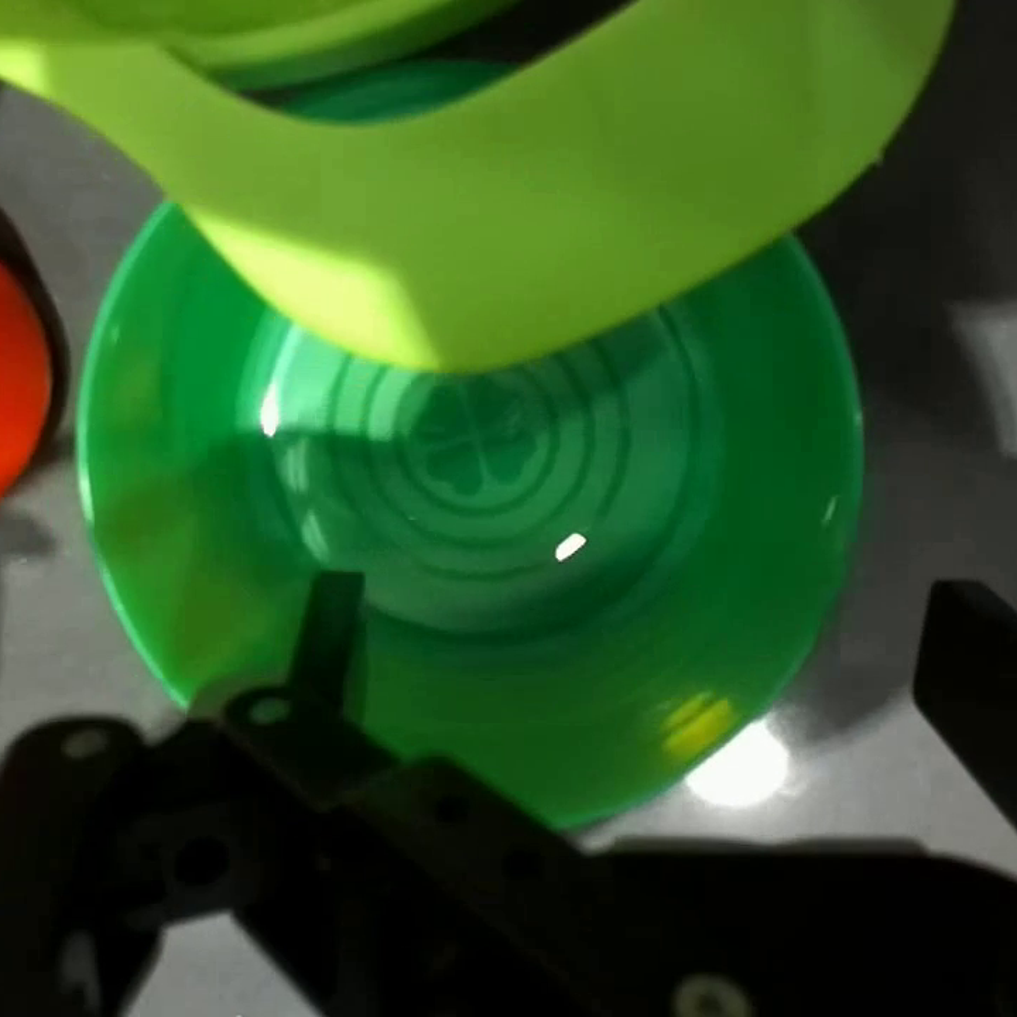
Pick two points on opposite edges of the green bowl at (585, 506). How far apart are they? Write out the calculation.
Physical span ≈ 12.3 cm
Opposite edges: (82, 500), (849, 542)
Span in the image = √((849 − 82)² + (542 − 500)²) = 768 px
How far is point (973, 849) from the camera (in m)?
0.22
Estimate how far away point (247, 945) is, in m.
0.24
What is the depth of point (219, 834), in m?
0.11
